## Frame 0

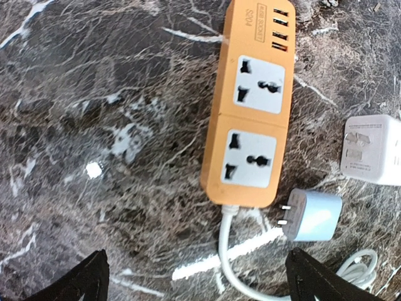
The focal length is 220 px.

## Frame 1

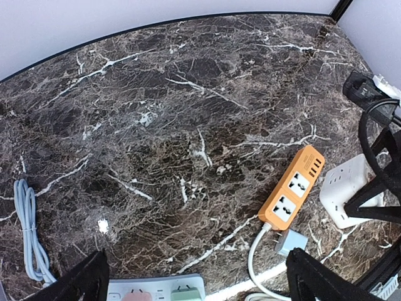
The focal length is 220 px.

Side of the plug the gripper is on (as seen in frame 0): left
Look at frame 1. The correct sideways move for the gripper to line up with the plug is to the right.
